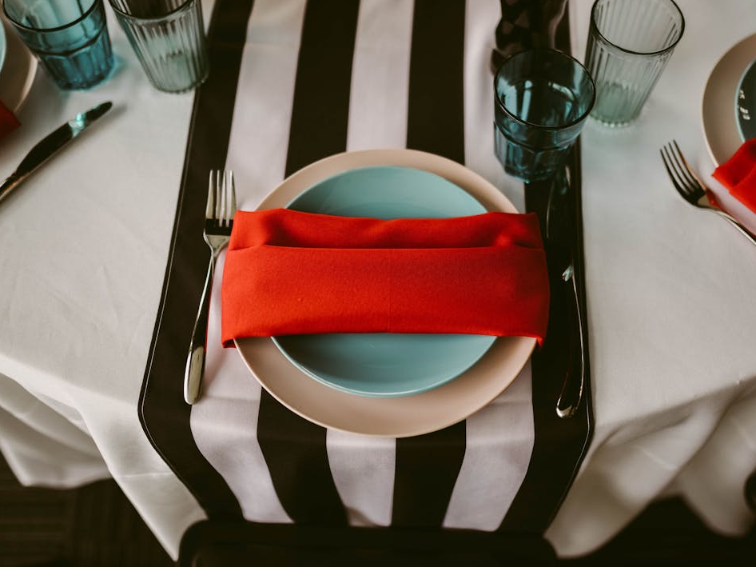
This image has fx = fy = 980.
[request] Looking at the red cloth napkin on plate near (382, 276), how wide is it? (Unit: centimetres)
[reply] Approximately 9 centimetres
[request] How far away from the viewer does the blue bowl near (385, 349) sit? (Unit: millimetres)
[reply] Approximately 807 millimetres
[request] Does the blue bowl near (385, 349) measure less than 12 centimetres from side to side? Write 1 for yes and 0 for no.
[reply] 0
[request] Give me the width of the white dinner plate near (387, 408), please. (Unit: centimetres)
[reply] Approximately 24 centimetres
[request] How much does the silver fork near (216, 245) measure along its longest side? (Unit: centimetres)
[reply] Approximately 21 centimetres
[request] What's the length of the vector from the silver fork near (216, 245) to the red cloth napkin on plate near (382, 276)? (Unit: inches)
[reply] Approximately 7 inches
